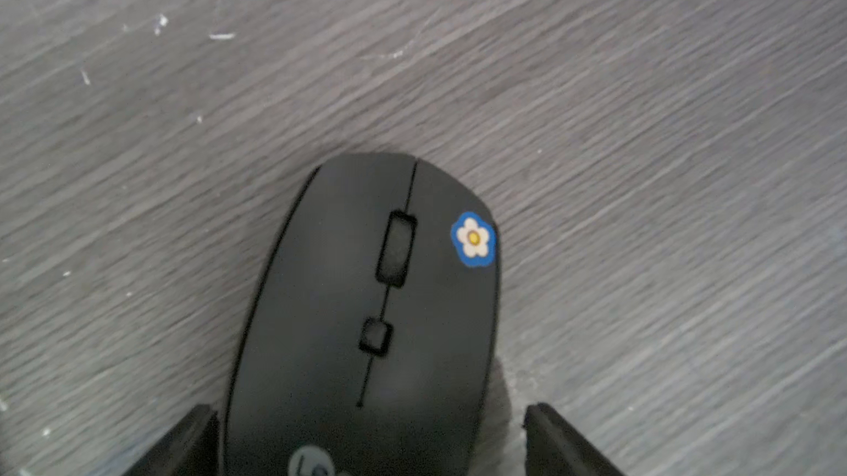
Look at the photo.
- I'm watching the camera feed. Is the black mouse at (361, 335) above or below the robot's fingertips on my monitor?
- In the picture, the black mouse at (361, 335) is above the robot's fingertips.
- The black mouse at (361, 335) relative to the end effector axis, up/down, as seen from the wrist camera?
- Move 31 mm up.
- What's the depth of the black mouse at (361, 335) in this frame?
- About 79 mm.
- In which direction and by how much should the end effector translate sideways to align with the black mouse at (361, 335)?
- Looks like 4 mm to the left.
